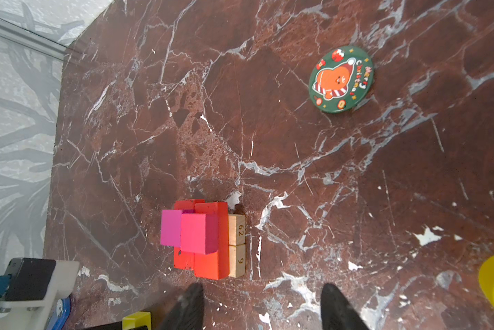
Taking the green round badge at (342,74) as zero, is the gripper's sideways error toward the camera's left or right?
A) left B) right
A)

Which edge of the pinker magenta cube at (199,234), right or left as the camera sees it, should a person grab to hold it at the end farthest from the gripper?
A) right B) left
B)

If the pinker magenta cube at (199,234) were moved slightly leftward in the frame, would it get farther from the green round badge at (342,74) in the image?
A) no B) yes
B)

